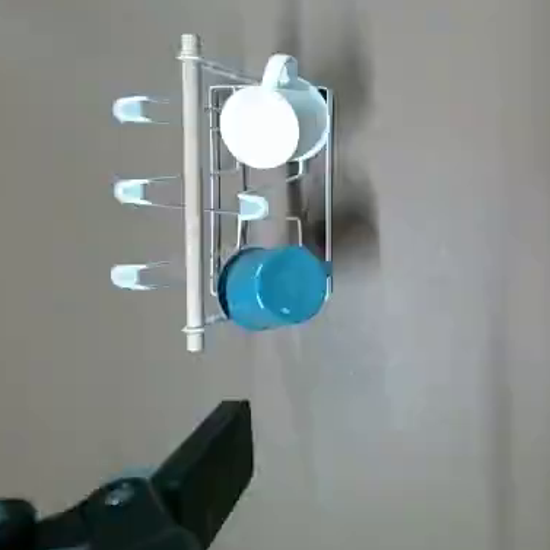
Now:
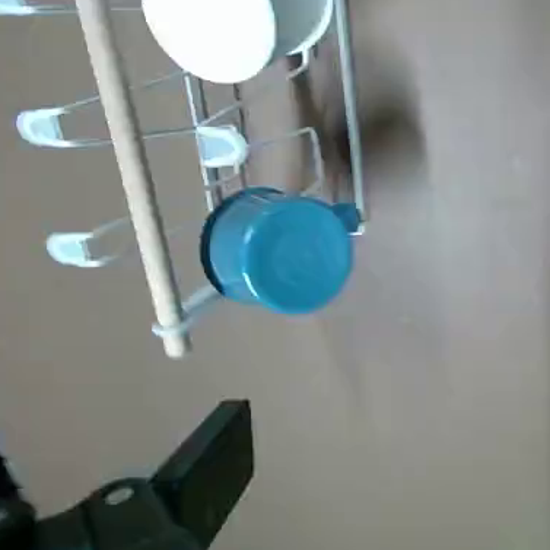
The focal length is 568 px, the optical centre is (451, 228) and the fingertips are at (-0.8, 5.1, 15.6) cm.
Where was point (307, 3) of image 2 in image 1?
[316, 128]
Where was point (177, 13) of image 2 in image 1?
[241, 127]
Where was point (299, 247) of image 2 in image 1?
[292, 282]
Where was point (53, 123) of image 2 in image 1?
[139, 188]
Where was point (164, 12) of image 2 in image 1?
[232, 126]
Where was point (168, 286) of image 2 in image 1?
[199, 299]
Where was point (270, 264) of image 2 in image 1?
[272, 290]
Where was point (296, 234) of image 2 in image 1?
[292, 271]
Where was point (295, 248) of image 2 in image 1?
[289, 282]
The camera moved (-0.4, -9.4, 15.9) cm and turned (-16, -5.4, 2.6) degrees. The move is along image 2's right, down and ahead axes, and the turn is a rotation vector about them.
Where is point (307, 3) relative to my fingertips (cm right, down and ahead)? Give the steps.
Match in image 1: (316, 128)
Lens distortion: small
With the camera's turn undone = (316, 128) rotated by (16, 5.4, -2.6) degrees = (354, -39)
Shift in x = 354 − 307 = 47 px
Pixels from centre = 354 − 451 = -97 px
Depth = (focal length × move right − pixels from centre × move ahead) / shift = (568 × (-0.4) − (-97) × 15.9) / 47 = (-227.2 − (-1542.3)) / 47 = 1315.1 / 47 = 28.0 cm
Right of the camera = (x − centre x) × depth / focal length = (307 − 451) × 28.0 / 568 = -7.1 cm
Down from the camera = (y − centre y) × depth / focal length = (3 − 228) × 28.0 / 568 = -11.1 cm
From the fingertips = (right, down, depth) − fingertips = (-7.1, -11.1, 28.0) − (-0.8, 5.1, 15.6) = (-6.3, -16.2, 12.4) cm
Between the fingers? no
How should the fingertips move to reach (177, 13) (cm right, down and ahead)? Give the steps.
Match in image 1: (241, 127)
Lens distortion: small
With the camera's turn undone = (241, 127) rotated by (16, 5.4, -2.6) degrees = (276, -34)
Shift in x = 276 − 177 = 99 px
Pixels from centre = 276 − 451 = -175 px
Depth = (focal length × move right − pixels from centre × move ahead) / shift = (568 × (-0.4) − (-175) × 15.9) / 99 = (-227.2 − (-2782.5)) / 99 = 2555.3 / 99 = 25.8 cm
Right of the camera ≈ -12.6 cm
Down from the camera ≈ -9.9 cm
From the fingertips = (right, down, depth) − fingertips = (-12.6, -9.9, 25.8) − (-0.8, 5.1, 15.6) = (-11.8, -15.0, 10.2) cm
Between the fingers? no
